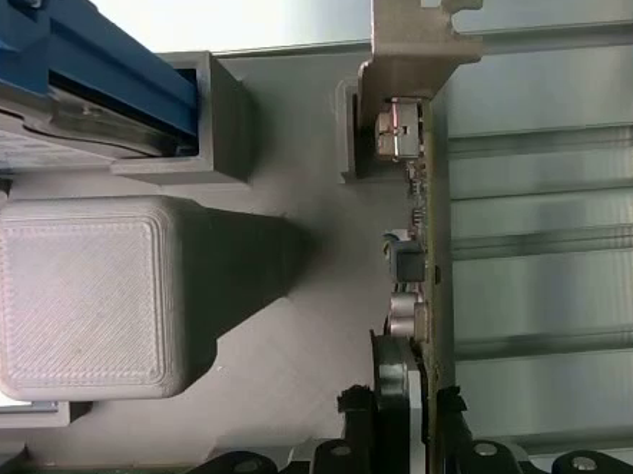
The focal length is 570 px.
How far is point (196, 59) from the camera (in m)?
0.177
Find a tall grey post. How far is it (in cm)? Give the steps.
Location: (93, 295)
Opposite edges: (147, 196), (152, 398)
Span in the image = sqrt((152 - 147)^2 + (398 - 196)^2) = 202 px
True span: about 2.8 cm
Depth = focal length * true span / span in the image = 570 * 2.8 / 202 = 7.9 cm
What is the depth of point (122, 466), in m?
0.219
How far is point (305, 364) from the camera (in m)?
0.219
